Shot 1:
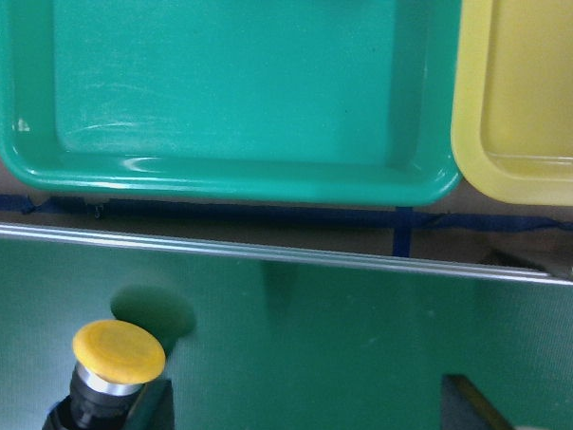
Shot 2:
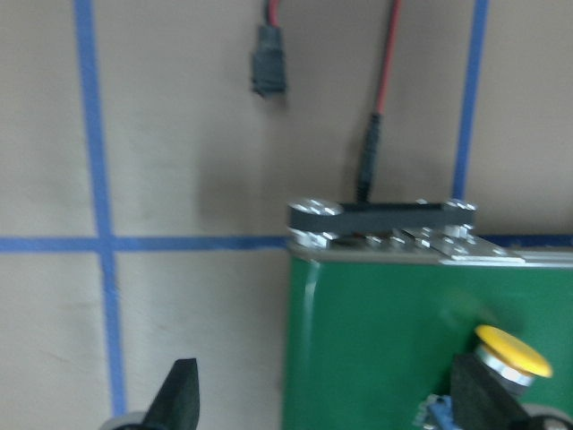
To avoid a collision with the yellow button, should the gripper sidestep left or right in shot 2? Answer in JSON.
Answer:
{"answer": "left"}
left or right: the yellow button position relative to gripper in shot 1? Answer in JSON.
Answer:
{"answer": "left"}
